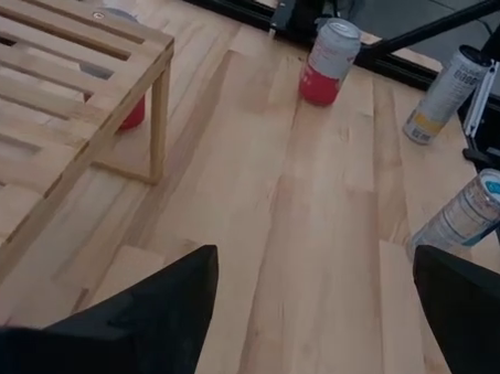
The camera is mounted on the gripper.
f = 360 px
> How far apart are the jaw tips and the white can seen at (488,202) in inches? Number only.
12.0
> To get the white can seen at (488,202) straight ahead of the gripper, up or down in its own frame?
down
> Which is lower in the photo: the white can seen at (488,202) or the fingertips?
the fingertips
